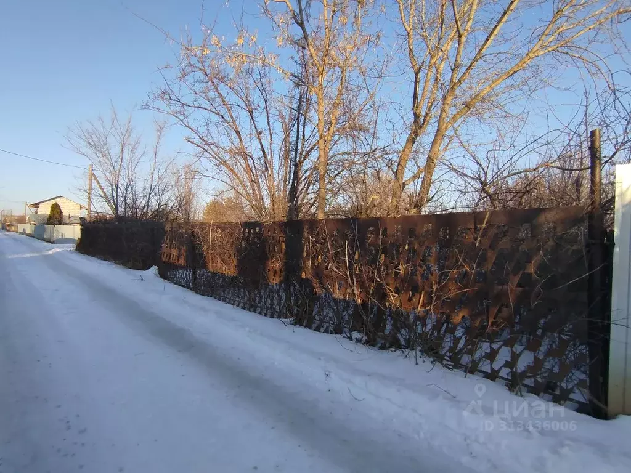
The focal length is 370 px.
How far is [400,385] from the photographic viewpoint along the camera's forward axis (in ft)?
12.6

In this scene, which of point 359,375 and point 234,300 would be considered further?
point 234,300

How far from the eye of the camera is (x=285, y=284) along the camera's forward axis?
6.48 m

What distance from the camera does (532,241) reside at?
3432 millimetres

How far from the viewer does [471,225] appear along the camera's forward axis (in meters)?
3.89

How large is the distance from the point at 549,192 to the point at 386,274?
2084mm

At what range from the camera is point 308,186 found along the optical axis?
9555 millimetres

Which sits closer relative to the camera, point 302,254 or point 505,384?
point 505,384

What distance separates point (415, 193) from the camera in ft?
22.6

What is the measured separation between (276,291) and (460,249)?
3.63 m

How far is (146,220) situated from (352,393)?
43.3 feet

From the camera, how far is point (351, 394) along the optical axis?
12.6 feet

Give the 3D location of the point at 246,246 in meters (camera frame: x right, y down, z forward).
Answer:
(-1.41, 0.19, 7.49)

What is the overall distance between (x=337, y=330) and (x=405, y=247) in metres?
1.82

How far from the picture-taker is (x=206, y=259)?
29.0 feet

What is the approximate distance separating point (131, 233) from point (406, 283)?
13052 mm

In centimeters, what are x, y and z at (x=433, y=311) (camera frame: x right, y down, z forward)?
(137, 87, 427)

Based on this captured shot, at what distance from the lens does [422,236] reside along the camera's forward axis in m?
4.35

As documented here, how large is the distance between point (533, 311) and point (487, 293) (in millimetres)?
452

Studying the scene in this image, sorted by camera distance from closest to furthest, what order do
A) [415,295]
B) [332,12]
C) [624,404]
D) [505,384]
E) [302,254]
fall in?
[624,404]
[505,384]
[415,295]
[302,254]
[332,12]

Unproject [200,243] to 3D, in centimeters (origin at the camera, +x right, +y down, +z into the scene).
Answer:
(-284, 17, 910)

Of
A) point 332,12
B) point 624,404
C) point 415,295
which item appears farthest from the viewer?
point 332,12

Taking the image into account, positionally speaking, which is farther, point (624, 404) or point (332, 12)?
point (332, 12)
